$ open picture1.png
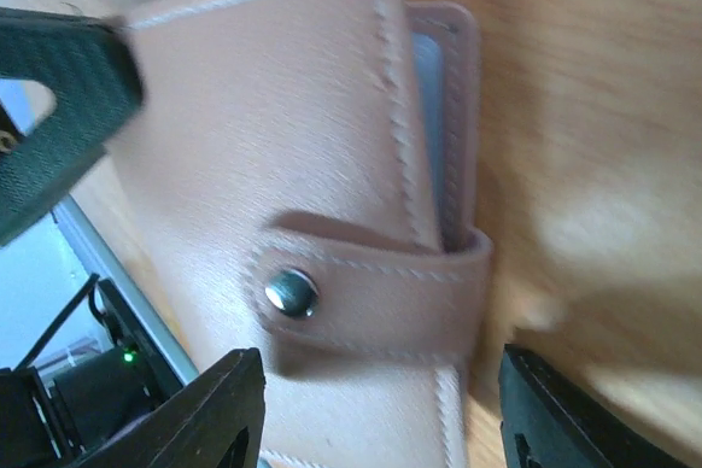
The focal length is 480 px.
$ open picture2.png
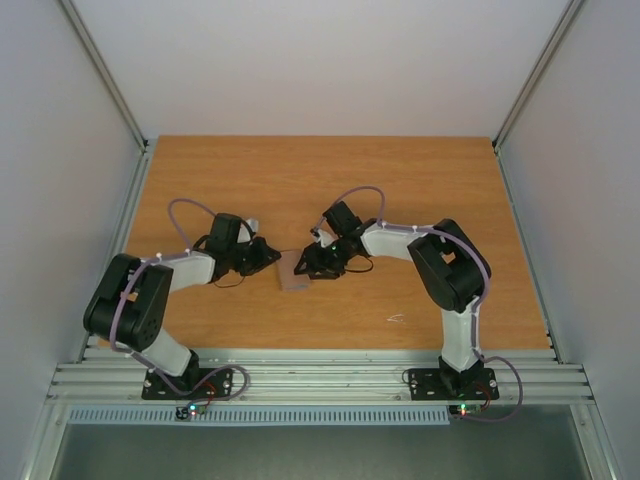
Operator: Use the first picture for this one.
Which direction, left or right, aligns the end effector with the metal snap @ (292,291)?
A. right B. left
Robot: B. left
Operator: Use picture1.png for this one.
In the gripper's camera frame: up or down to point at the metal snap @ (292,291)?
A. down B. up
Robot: B. up
